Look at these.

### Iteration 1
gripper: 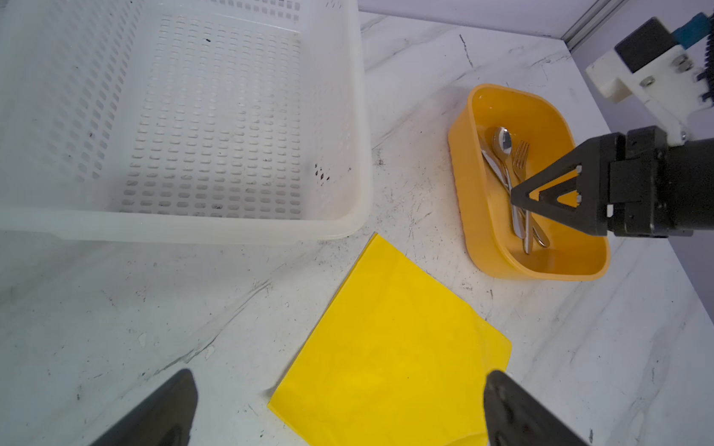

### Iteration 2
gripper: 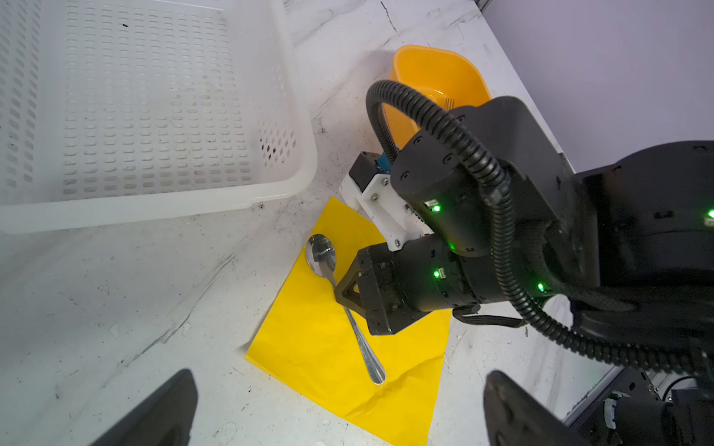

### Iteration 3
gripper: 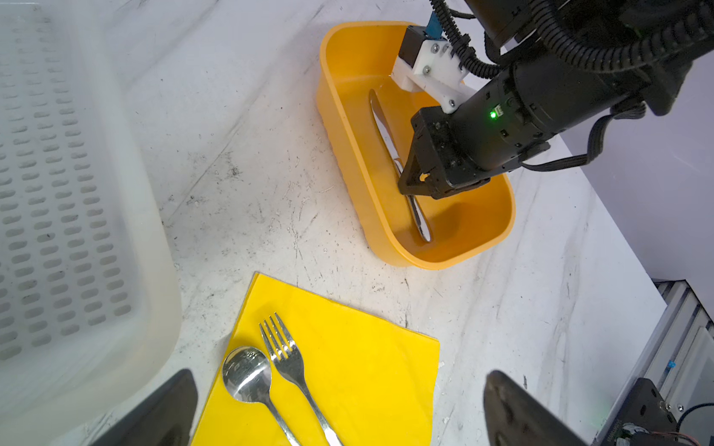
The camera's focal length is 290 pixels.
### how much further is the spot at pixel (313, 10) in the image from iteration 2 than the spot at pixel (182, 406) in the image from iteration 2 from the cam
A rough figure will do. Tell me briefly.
38 cm farther.

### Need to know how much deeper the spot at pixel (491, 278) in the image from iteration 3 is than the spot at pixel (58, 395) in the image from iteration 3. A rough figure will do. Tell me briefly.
The gap is 24 cm.

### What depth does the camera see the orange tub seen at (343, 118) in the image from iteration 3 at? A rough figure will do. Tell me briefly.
Looks like 25 cm.

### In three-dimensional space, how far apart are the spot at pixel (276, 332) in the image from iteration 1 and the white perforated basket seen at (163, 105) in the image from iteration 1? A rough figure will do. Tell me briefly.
That's roughly 26 cm.

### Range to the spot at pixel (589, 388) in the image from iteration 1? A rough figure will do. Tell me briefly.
About 36 cm.

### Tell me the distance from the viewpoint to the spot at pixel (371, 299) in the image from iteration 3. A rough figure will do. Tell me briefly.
Close to 29 cm.

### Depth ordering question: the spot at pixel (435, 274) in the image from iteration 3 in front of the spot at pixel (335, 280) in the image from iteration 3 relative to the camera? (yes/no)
No.

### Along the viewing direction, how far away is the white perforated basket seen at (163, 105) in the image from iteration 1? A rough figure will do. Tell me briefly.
I'd say 31 cm.

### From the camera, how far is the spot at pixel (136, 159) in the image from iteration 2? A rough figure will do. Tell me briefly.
About 29 cm from the camera.

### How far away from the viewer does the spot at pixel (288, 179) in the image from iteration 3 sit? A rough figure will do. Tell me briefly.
Its depth is about 29 cm.

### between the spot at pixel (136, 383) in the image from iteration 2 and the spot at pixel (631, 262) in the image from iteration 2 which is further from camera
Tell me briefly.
The spot at pixel (136, 383) in the image from iteration 2 is the more distant one.

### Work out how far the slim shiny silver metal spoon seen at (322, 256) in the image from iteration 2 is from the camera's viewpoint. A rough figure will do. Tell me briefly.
The depth is 32 cm.

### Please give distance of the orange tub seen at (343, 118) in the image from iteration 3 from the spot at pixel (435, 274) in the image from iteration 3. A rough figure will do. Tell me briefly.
19 cm or so.

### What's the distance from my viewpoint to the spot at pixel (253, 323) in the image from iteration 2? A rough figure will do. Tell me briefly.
About 28 cm.

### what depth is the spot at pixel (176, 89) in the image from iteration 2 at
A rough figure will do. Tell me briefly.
Looks like 33 cm.

